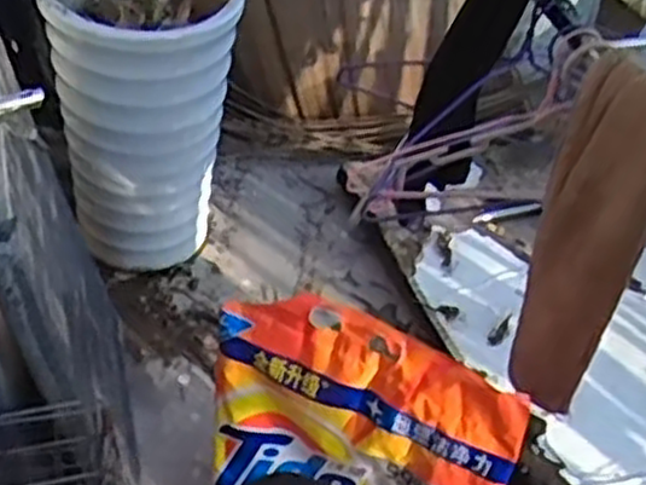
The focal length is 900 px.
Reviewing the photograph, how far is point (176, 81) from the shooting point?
3.937 feet

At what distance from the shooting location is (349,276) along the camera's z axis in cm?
150.5

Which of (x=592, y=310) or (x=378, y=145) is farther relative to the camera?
(x=378, y=145)

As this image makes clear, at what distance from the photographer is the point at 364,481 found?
98.1 centimetres

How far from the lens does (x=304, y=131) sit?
168.0 centimetres

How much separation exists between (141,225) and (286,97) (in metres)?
0.417

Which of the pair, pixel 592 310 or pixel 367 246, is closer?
pixel 592 310

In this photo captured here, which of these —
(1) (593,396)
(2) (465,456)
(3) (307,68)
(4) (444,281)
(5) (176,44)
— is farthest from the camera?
(3) (307,68)

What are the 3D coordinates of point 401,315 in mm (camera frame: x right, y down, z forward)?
(122, 113, 1423)

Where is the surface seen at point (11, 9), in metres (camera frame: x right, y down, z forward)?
(-0.551, -0.413, 1.554)

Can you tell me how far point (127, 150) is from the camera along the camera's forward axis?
126.8cm

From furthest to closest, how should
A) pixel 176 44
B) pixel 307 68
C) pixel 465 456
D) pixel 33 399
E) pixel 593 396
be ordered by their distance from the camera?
pixel 307 68 > pixel 593 396 > pixel 176 44 > pixel 465 456 > pixel 33 399

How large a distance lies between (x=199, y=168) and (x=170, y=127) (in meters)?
0.107

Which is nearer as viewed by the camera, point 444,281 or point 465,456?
point 465,456

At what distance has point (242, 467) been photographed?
1.037m

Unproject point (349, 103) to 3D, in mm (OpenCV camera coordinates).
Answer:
(47, -251, 1627)

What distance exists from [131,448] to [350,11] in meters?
0.829

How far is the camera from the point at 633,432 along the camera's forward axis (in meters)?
1.282

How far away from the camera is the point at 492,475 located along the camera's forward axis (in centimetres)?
88.8

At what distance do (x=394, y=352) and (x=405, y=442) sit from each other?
3.93 inches

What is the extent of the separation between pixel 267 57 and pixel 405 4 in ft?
0.837

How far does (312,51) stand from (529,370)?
77.2 cm

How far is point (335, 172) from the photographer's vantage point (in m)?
1.663
